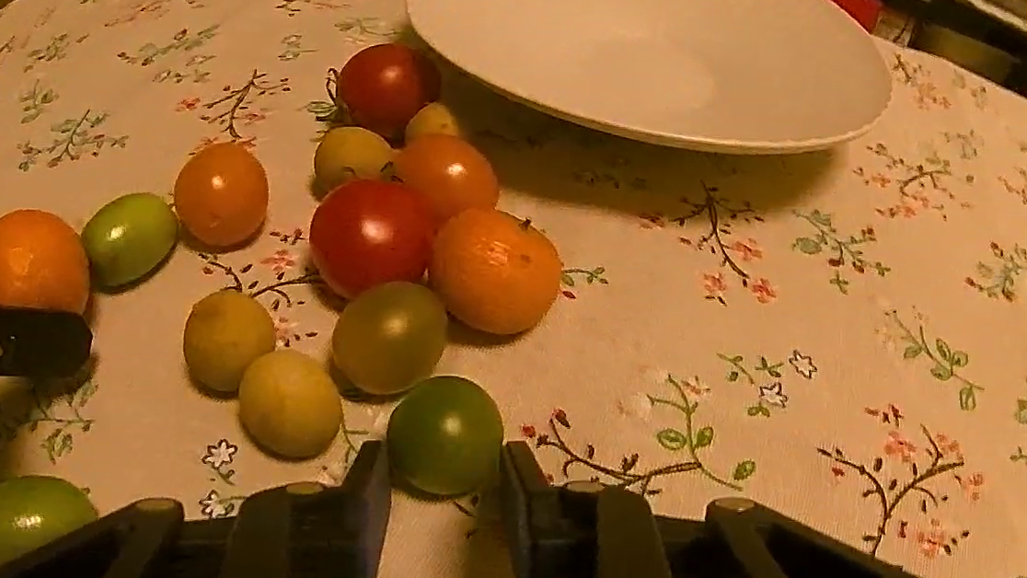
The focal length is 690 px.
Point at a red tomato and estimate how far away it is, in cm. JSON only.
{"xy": [372, 236], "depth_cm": 19.0}
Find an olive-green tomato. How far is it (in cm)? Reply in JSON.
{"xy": [389, 336], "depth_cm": 17.3}
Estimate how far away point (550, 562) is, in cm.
9.5
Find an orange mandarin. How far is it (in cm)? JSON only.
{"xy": [495, 271], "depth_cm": 17.9}
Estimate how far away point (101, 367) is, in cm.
19.0
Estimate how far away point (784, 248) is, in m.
0.219
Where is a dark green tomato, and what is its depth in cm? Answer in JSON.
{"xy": [446, 433], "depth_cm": 14.4}
